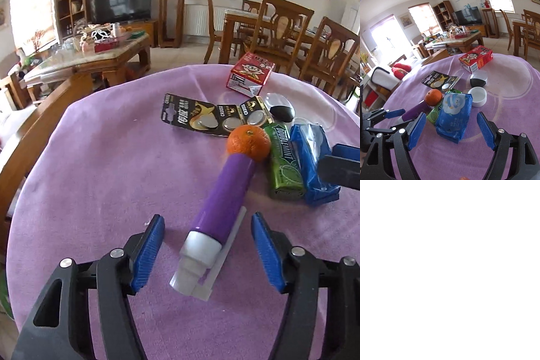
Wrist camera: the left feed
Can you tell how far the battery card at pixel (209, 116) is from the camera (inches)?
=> Relative to the camera, the battery card at pixel (209, 116) sits at a depth of 7.5 inches.
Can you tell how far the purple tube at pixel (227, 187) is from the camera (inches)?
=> Relative to the camera, the purple tube at pixel (227, 187) sits at a depth of 4.9 inches.
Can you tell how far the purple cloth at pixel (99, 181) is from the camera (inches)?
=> Relative to the camera, the purple cloth at pixel (99, 181) sits at a depth of 5.4 inches.
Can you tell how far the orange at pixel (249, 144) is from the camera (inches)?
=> Relative to the camera, the orange at pixel (249, 144) sits at a depth of 5.5 inches.
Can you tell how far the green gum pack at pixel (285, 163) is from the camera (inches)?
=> Relative to the camera, the green gum pack at pixel (285, 163) sits at a depth of 5.5 inches.
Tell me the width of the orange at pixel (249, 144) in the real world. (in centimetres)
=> For the orange at pixel (249, 144), the width is 3.6 centimetres.
